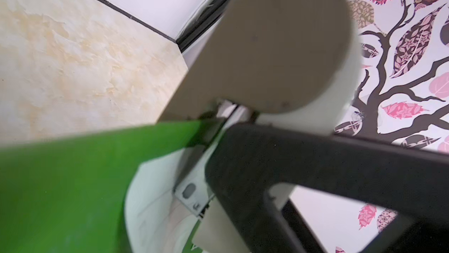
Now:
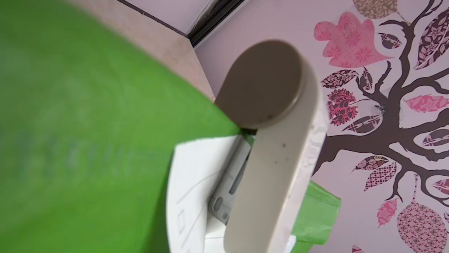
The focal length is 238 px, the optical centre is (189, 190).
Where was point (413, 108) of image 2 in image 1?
[389, 114]
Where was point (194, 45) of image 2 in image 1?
[182, 51]
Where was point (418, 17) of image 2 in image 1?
[393, 28]
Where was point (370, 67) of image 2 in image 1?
hidden
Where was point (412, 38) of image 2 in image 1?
[388, 48]
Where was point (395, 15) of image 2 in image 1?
[372, 26]
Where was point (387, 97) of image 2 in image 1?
[366, 104]
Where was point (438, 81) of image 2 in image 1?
[412, 89]
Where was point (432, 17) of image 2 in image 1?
[406, 29]
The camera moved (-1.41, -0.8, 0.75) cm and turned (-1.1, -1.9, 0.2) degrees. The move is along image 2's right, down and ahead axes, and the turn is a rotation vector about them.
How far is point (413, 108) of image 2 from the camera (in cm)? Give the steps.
In image 1: (389, 114)
Lens distortion: small, but non-square pixels can throw off triangulation
Depth by eye ≈ 56.5 cm
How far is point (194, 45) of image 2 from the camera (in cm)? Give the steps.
In image 1: (182, 51)
Lens distortion: small, but non-square pixels can throw off triangulation
Depth by eye ≈ 78.4 cm
